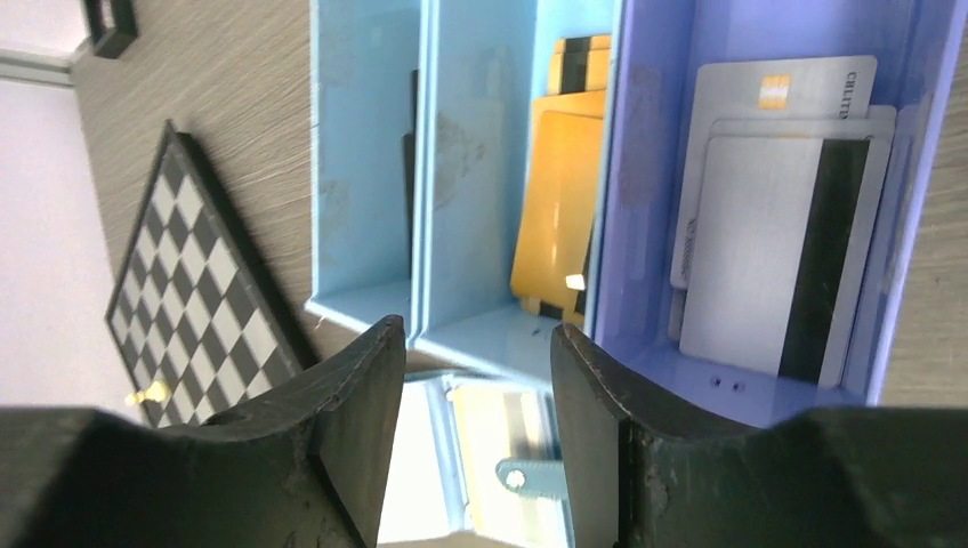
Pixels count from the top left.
- left or right from the gripper to the silvery grey card @ [791, 188]: right
- forward reach from the gripper tips to the silvery grey card @ [791, 188] (meters): 0.051
